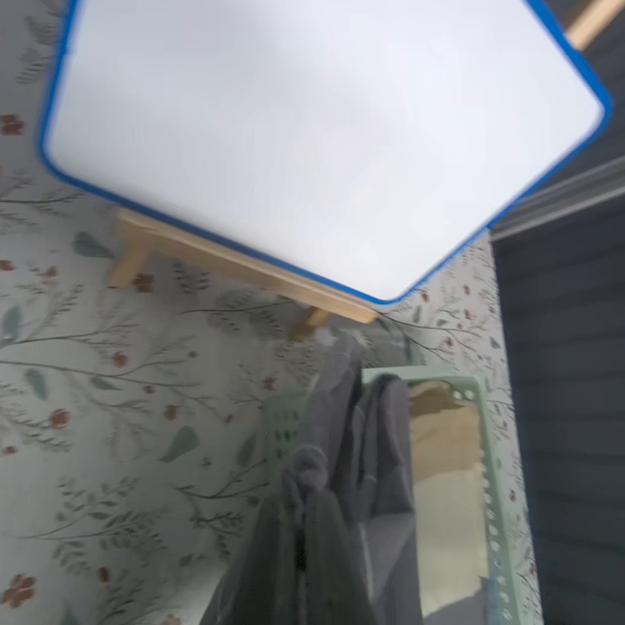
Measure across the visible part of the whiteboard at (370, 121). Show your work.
Actual span ≈ 34.0 cm
Edges: (43, 121), (604, 121)
Span in pixels = 604 − 43 = 561 px
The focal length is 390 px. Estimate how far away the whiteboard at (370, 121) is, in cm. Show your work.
Distance = focal length × actual span / span in pixels = 390 × 34.0 / 561 = 23.6 cm
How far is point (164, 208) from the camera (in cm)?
25.6
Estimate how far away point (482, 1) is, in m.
0.20
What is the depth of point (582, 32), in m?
0.22
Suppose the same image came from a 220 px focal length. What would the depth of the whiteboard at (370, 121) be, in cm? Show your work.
Distance = focal length × actual span / span in pixels = 220 × 34.0 / 561 = 13.3 cm
